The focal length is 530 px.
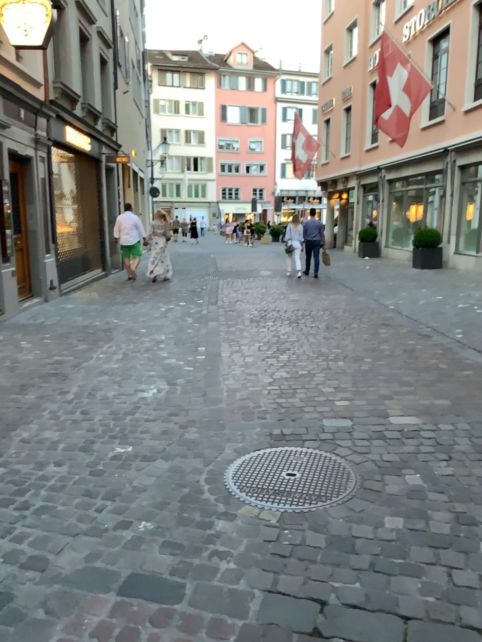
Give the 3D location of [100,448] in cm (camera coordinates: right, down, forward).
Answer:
(-84, 81, 319)

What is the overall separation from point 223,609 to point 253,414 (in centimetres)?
200

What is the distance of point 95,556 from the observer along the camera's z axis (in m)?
2.18

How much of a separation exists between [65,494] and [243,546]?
991 mm

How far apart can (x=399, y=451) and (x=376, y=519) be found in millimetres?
778

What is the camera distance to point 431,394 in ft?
13.6

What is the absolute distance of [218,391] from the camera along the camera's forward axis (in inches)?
171

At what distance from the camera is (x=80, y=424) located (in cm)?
356

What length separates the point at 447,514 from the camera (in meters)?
2.45

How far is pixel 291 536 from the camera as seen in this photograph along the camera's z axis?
2.29m

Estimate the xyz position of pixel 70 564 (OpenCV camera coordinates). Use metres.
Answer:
(-0.68, 1.01, 2.13)

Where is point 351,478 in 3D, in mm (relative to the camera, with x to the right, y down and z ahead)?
(588, 872, 2799)

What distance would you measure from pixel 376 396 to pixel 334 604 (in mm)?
2371

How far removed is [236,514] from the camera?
2.48 metres

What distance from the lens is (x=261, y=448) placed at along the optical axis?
322 centimetres

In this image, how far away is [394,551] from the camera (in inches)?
85.5

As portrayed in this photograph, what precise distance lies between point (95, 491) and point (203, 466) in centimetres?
61
